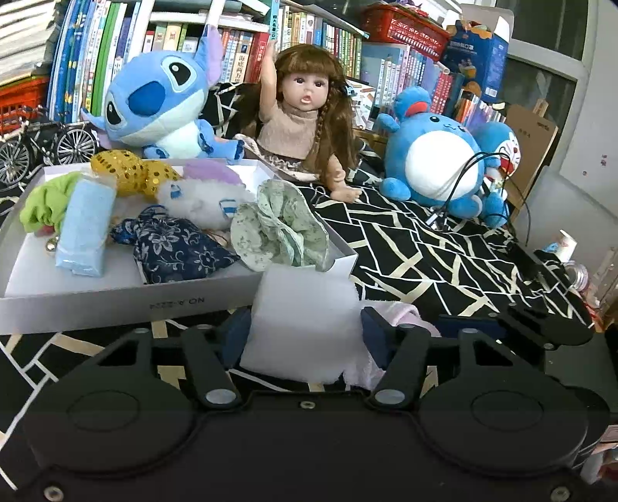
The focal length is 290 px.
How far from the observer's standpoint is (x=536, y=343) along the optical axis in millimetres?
129

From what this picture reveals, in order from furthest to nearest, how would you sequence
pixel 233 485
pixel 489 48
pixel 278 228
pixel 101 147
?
pixel 489 48
pixel 101 147
pixel 278 228
pixel 233 485

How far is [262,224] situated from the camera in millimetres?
224

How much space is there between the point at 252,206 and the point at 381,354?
156mm

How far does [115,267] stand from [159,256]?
5.1cm

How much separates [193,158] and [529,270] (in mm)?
551

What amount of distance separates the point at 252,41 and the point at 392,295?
1.473 feet

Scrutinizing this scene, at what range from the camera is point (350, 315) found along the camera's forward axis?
144 millimetres

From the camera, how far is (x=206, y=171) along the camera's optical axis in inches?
9.94

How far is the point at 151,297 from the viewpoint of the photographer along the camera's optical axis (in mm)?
152

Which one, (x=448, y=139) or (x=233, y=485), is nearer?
(x=233, y=485)

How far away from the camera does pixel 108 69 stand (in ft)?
0.983

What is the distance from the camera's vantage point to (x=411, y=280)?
0.966 feet

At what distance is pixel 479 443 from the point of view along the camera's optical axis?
0.038 meters

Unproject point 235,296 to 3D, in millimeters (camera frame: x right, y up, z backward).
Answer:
(-48, -36, -189)

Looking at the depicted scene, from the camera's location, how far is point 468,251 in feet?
1.340

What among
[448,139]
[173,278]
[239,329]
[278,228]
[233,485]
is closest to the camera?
[233,485]

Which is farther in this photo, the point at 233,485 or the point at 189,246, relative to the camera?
the point at 189,246

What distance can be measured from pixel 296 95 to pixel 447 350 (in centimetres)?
37.6

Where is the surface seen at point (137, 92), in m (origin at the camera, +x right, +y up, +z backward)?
(-0.192, 0.172, -0.252)

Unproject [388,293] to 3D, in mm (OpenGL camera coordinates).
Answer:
(77, -47, -262)

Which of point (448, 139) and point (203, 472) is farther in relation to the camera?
point (448, 139)

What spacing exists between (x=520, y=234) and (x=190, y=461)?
824mm
